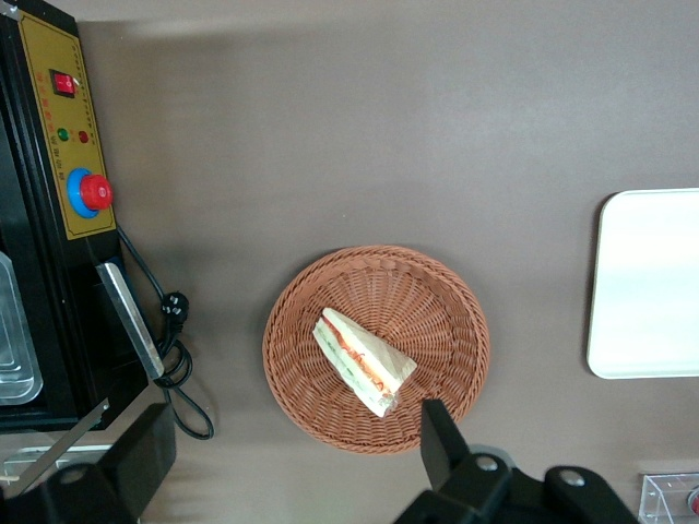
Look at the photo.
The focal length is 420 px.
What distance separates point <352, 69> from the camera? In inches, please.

20.5 in or so.

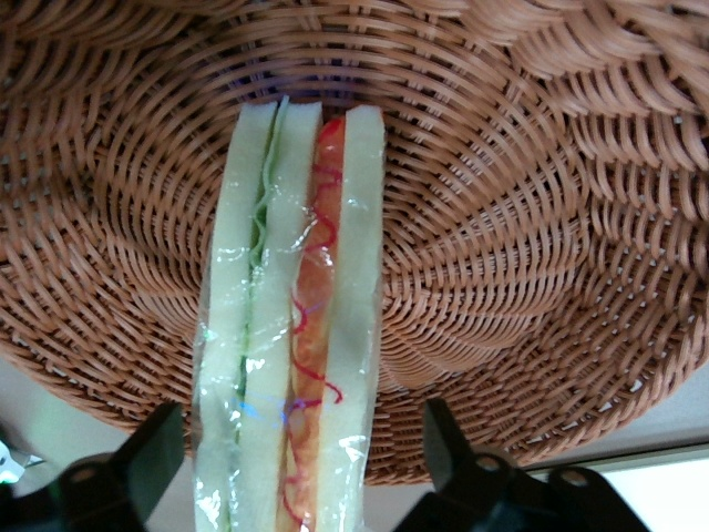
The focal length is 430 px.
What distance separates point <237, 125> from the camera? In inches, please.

5.2 in or so.

